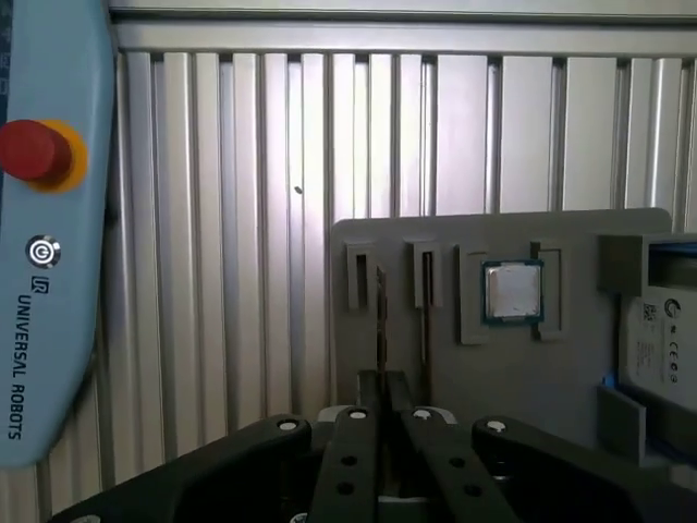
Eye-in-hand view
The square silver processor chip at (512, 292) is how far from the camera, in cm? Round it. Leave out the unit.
25
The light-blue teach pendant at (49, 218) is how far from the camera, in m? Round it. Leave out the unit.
0.22
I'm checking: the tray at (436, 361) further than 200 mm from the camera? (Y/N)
Y
